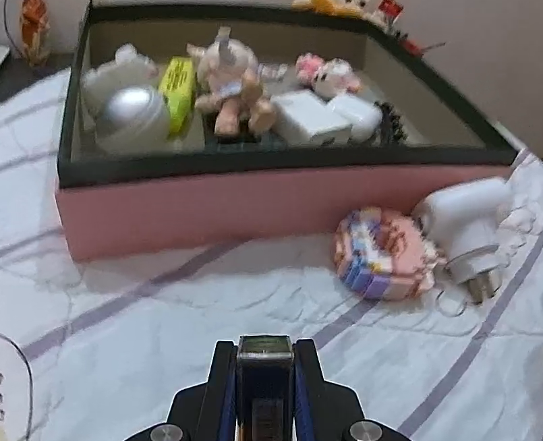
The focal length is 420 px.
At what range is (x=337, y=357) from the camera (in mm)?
183

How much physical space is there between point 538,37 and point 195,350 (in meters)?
1.88

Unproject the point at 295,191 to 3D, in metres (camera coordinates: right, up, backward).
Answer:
(0.012, 0.015, -0.208)

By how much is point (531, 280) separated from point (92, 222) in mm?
275

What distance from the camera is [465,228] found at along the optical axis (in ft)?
0.72

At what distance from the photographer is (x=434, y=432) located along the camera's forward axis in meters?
0.16

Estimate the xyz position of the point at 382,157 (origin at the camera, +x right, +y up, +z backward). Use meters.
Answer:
(0.059, 0.034, -0.213)

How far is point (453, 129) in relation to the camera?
0.31m

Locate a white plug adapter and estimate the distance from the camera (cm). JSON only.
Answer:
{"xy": [466, 225], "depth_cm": 22.0}

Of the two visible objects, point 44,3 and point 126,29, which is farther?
point 44,3

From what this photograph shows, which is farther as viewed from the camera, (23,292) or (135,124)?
(135,124)

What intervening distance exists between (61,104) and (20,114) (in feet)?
0.11

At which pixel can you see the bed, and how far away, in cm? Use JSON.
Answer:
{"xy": [135, 316], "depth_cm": 17.7}

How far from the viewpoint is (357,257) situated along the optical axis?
207 mm

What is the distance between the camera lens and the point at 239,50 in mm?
258

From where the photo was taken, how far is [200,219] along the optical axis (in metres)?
0.20

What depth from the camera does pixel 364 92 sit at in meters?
0.39

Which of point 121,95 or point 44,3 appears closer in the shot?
point 121,95

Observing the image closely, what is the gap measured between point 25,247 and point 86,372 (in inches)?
3.12
